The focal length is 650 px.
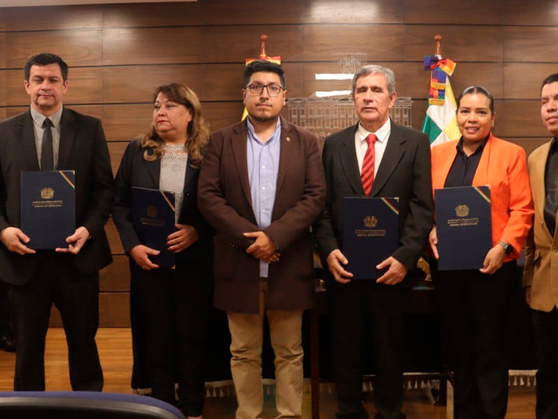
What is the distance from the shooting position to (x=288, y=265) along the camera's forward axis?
8.59 ft

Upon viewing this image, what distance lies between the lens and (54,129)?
2.76 metres

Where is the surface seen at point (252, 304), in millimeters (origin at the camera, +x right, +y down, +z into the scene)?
(-103, 381, 2611)

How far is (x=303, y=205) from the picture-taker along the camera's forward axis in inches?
101

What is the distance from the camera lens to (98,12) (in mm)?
5408

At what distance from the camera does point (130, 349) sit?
467 centimetres

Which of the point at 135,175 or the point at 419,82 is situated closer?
the point at 135,175

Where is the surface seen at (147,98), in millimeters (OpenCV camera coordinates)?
(-1076, -912, 5417)

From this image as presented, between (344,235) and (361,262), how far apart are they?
0.42ft

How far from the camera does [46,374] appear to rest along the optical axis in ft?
13.2

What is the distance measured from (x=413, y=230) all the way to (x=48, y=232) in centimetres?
145

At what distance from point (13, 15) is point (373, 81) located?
13.1 ft

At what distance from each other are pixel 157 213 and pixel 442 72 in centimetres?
317

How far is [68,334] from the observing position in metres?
2.77

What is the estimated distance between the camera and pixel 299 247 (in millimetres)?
2633

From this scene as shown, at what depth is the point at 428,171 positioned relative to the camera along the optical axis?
261cm

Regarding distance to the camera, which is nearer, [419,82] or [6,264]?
[6,264]

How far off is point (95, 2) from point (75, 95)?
30.3 inches

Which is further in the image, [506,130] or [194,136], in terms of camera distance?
[506,130]

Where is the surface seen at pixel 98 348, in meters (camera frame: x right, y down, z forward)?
(-1.29, 1.00, 4.76)

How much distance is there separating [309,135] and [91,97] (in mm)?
3246
